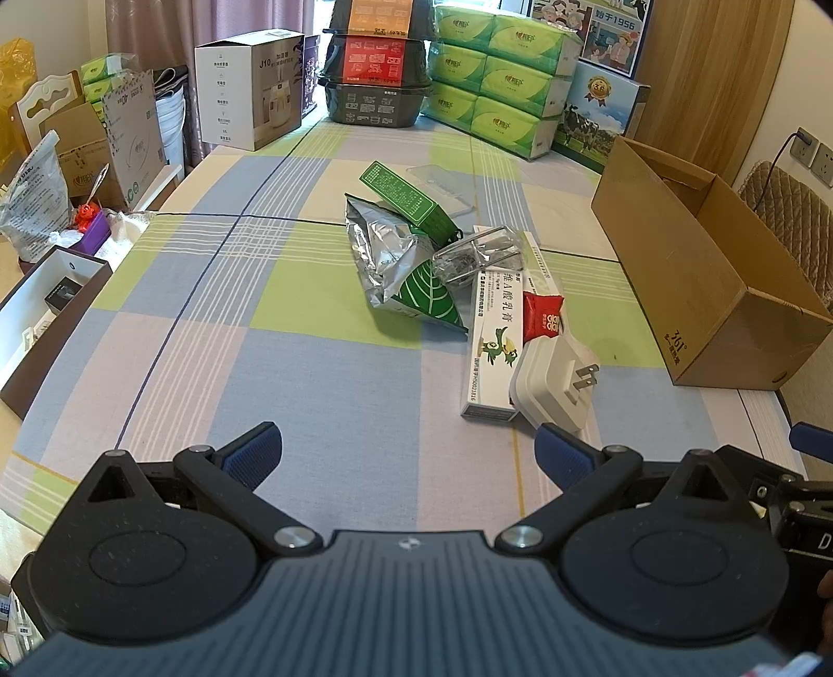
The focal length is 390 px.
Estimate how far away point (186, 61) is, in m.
1.110
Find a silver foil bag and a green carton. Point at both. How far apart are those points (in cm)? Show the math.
Silver foil bag: at (388, 261), depth ≈ 32.7 cm
Green carton: at (412, 201), depth ≈ 37.7 cm
Offset in the image plane ≈ 7.4 cm
Depth offset = 37.7 − 32.7 = 5.0 cm
Distance = √(offset in the image plane² + depth offset²) = √(7.4² + 5.0²) = 8.9 cm
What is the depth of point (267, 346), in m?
0.299
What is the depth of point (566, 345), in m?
0.259
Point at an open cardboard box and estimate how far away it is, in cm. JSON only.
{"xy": [698, 281], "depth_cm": 28.7}
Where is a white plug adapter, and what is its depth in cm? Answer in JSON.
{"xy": [555, 388], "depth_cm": 23.5}
